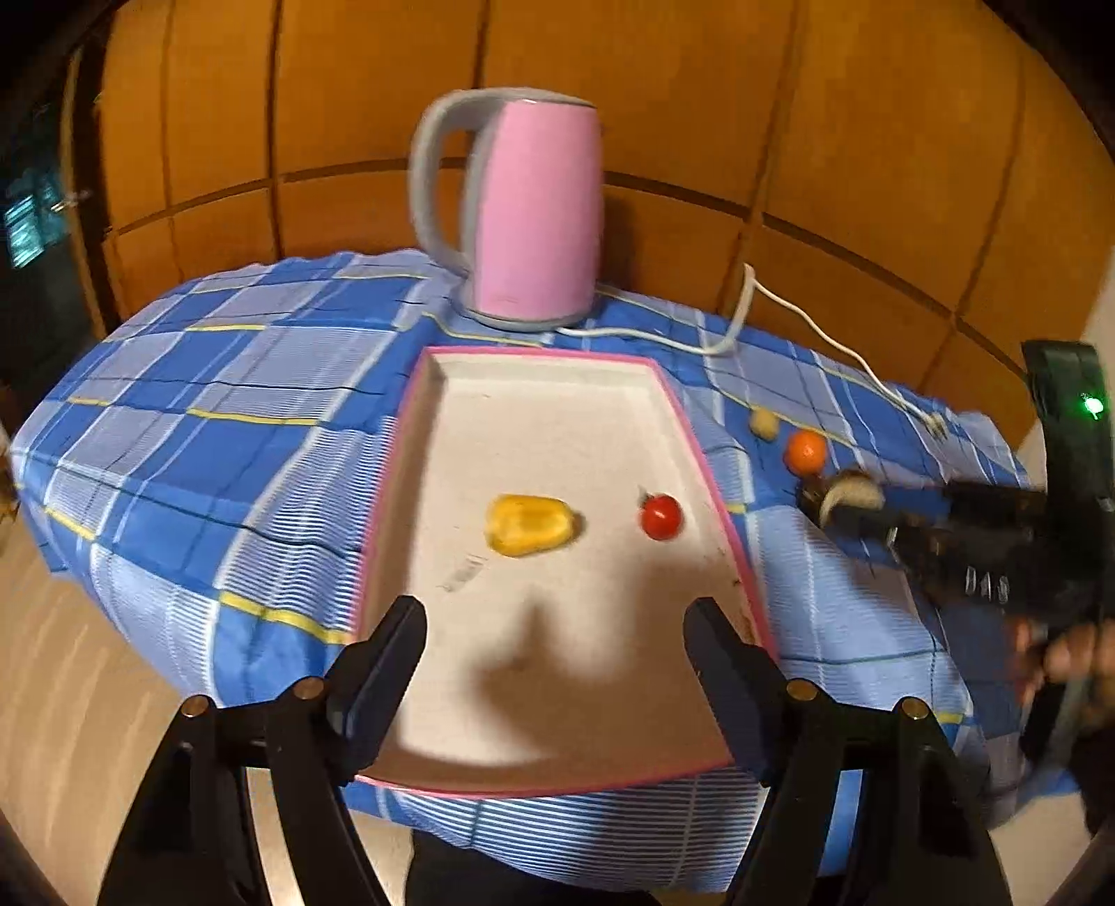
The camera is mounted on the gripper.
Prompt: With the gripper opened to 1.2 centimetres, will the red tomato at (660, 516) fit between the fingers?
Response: No.

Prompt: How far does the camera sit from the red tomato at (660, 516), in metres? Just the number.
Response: 0.233

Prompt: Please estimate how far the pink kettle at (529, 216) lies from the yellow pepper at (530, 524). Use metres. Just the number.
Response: 0.280

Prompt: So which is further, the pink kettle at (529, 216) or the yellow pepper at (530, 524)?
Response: pink kettle

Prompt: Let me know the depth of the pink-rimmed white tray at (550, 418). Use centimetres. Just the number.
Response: 31.3

